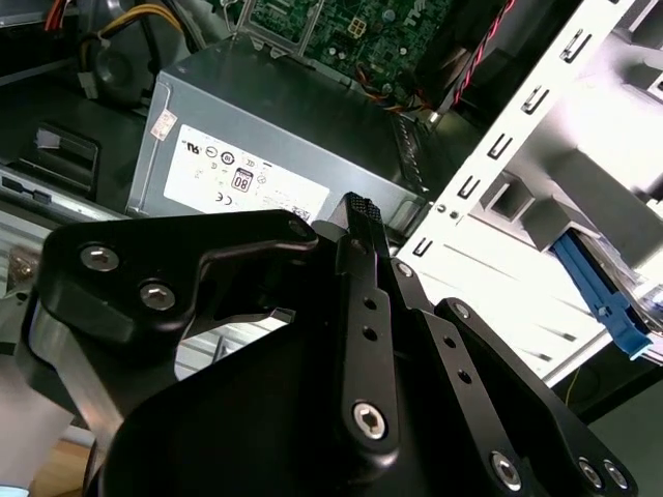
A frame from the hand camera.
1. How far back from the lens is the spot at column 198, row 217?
9.8 cm.
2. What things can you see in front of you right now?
I can see a grey metal box with a white label, a green circuit board, some coloured wires, a white slotted metal frame, a blue plastic part and my black gripper.
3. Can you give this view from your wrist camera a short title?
Robot Gripper at Work Inside a PC
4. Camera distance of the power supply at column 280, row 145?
19.6 cm.
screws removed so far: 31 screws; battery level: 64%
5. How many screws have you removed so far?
I have removed 31 screws so far.
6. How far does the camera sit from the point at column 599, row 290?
29.2 cm.
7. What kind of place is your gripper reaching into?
An opened computer case
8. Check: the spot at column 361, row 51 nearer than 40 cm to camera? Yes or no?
Yes.
